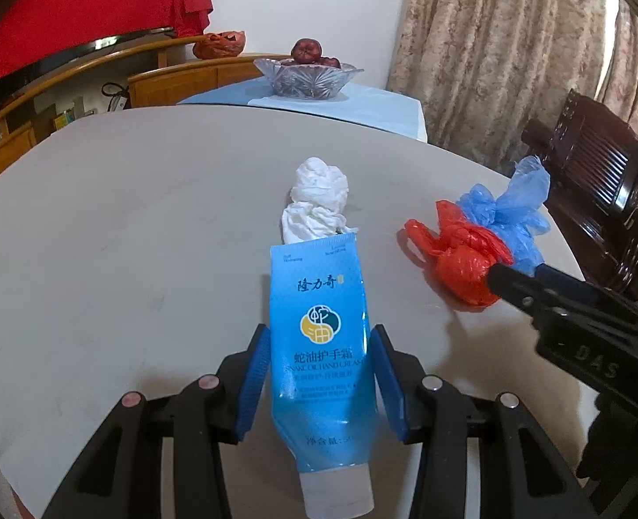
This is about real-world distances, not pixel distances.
straight-line distance the point at (x=156, y=183) to the point at (x=293, y=83): 41 cm
the point at (x=156, y=183) depth: 24 cm
the point at (x=361, y=460) depth (from camera): 9 cm
